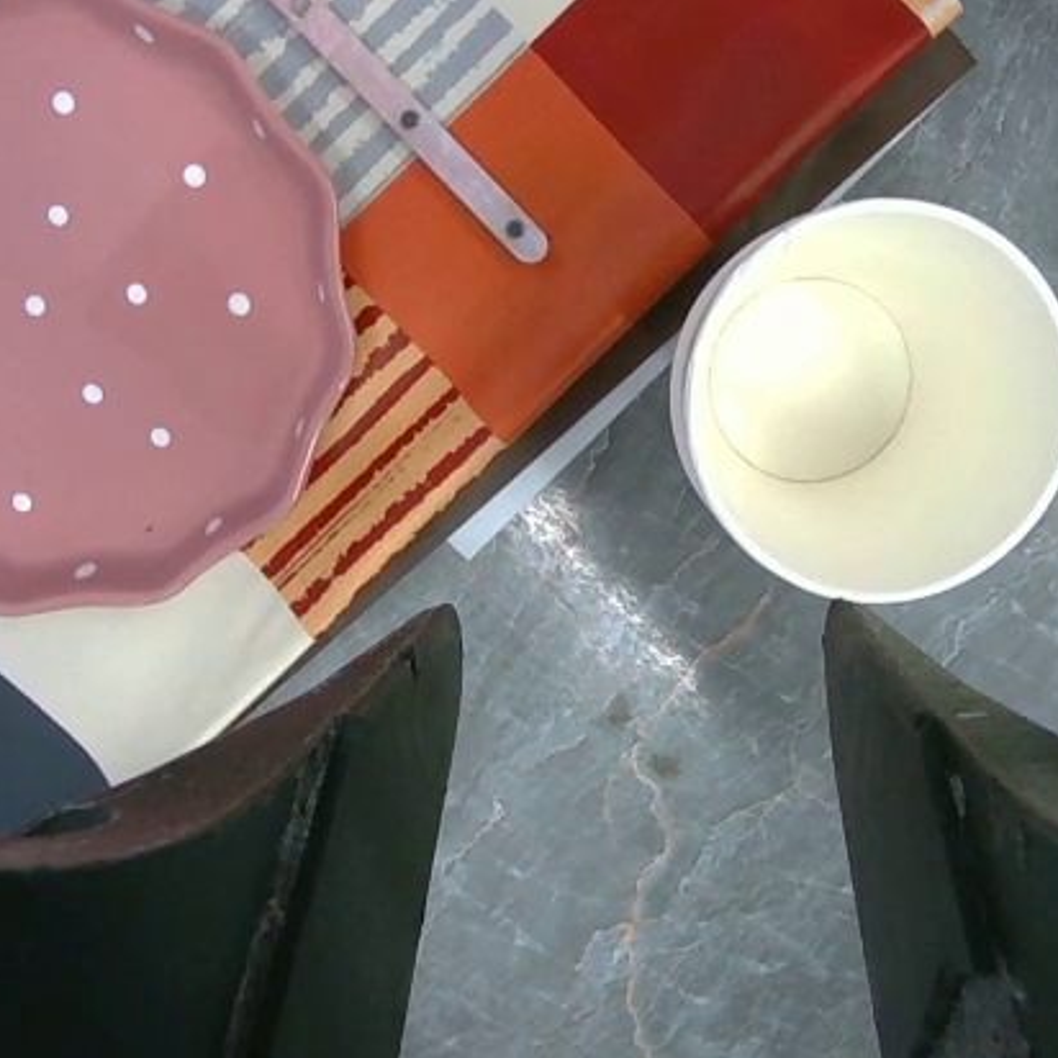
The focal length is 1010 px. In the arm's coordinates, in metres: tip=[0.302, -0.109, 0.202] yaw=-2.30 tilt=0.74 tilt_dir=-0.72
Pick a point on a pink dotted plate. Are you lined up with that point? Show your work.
Pink dotted plate: at (86, 329)
Going straight down, the gripper lands at: (652, 472)
Error right in the image ≈ -0.179 m
Error up in the image ≈ 0.049 m
Image right, in the arm's axes = (cos(yaw), sin(yaw)) = (cos(-2.30), sin(-2.30)) = (-0.666, -0.746)
Image up, in the arm's axes = (-sin(yaw), cos(yaw)) = (0.746, -0.666)
Move = error right × image right + error up × image up = -0.179 × (-0.666, -0.746) + 0.049 × (0.746, -0.666) = (0.156, 0.101) m
Goal = tip + move = (0.302, -0.109) + (0.156, 0.101) = (0.458, -0.008) m
Distance to move = √(0.156² + 0.101²) = 0.186 m
Lined up (within 0.02 m)? 0.186 ≥ 0.02, so no
